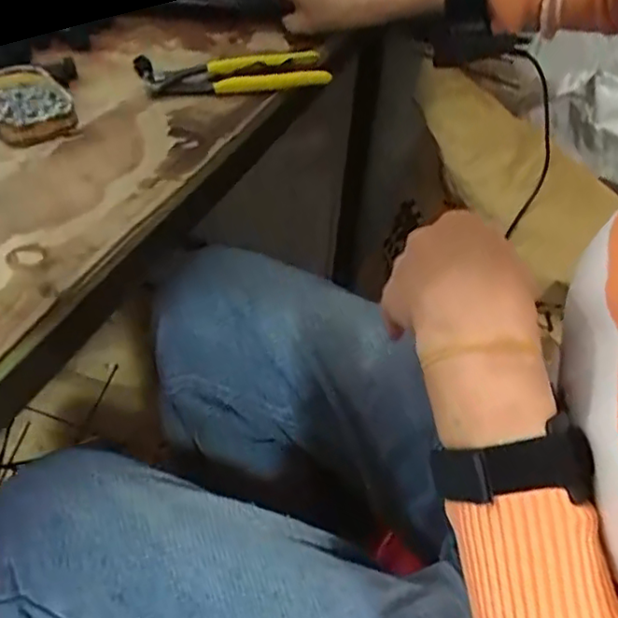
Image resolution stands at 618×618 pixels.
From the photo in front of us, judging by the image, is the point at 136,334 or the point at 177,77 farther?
the point at 136,334

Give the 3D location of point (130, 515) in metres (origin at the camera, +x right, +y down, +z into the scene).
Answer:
(-0.109, 0.126, 0.381)

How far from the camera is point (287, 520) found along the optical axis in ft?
1.43

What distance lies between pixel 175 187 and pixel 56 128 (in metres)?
0.10

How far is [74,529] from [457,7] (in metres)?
0.52

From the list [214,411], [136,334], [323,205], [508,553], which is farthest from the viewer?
[136,334]

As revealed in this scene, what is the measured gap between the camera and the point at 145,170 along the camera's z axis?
0.49 metres

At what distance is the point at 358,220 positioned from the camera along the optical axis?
114.4cm

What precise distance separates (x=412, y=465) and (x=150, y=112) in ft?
1.22

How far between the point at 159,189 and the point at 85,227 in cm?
7.5

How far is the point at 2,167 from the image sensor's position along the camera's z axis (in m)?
0.46

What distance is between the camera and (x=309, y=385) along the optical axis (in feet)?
1.69

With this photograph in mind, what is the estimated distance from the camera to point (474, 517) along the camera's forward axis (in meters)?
0.26

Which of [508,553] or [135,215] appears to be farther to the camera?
[135,215]

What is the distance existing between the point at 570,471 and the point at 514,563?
0.139ft

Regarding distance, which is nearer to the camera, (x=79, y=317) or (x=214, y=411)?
(x=79, y=317)

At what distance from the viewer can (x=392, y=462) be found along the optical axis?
0.51 metres

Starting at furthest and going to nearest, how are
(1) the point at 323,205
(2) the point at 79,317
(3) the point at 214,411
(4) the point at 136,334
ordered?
(4) the point at 136,334 > (1) the point at 323,205 > (3) the point at 214,411 > (2) the point at 79,317

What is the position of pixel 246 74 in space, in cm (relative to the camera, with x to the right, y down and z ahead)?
(-5.9, -22.4, 59.6)

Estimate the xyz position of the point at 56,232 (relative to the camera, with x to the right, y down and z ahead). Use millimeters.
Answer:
(-167, -50, 414)

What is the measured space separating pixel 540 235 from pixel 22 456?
3.002ft

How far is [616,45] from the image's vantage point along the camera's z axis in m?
0.77

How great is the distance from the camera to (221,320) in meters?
0.51
